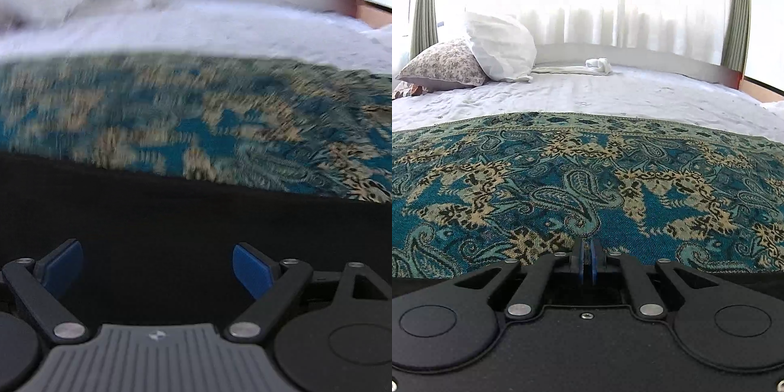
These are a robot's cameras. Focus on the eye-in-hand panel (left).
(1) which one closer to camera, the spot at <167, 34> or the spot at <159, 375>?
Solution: The spot at <159, 375>.
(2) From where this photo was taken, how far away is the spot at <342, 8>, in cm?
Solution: 130.5 centimetres.
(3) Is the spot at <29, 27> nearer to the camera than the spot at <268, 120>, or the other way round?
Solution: The spot at <268, 120>.
